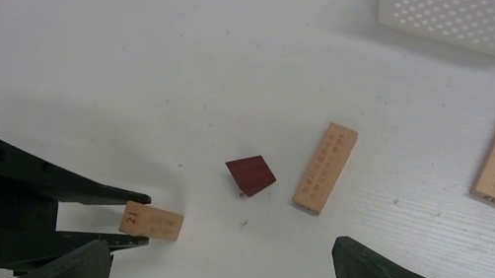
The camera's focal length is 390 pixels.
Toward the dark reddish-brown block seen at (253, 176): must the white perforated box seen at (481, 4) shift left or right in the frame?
Left
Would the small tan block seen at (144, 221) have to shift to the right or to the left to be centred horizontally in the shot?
Right
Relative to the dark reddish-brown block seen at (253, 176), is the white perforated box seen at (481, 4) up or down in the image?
Up
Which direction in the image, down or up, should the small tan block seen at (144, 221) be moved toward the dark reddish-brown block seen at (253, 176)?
Up
